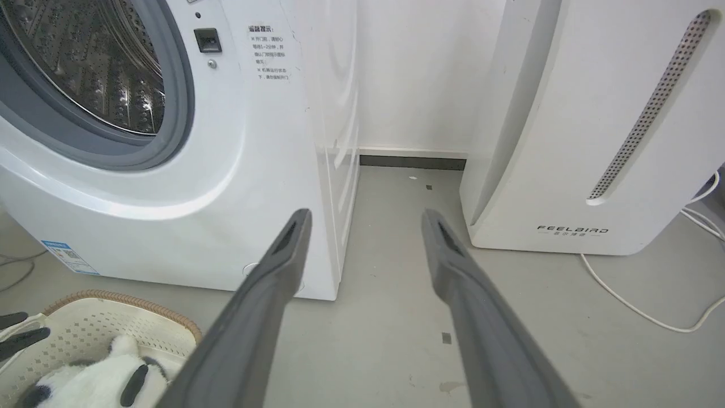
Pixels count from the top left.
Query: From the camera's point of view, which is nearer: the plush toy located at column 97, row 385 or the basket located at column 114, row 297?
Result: The plush toy.
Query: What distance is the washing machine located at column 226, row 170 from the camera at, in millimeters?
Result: Estimated at 375 millimeters.
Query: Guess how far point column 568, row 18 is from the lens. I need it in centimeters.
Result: Close to 33.7 centimeters.
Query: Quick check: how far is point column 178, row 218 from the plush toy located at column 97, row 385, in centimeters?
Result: That's roughly 24.7 centimeters.
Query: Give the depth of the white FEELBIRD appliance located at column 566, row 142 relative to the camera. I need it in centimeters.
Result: Maybe 44.3 centimeters.
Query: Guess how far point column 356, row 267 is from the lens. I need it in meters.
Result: The depth is 0.650 meters.
